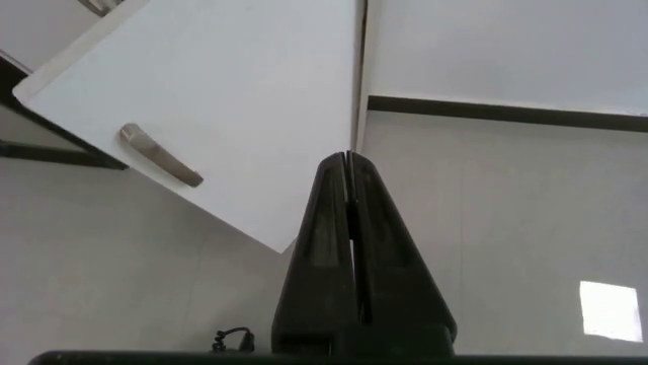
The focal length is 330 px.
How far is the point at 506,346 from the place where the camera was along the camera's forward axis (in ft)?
2.52

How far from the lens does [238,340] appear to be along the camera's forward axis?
82.4cm

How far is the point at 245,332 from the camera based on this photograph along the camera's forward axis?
0.83 m

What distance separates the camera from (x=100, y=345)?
0.87 metres

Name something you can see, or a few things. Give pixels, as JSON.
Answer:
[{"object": "dark baseboard", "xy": [506, 110]}]

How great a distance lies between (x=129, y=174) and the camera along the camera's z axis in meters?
1.01

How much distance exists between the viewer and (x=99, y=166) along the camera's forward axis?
1026mm

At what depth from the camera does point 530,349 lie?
766 mm
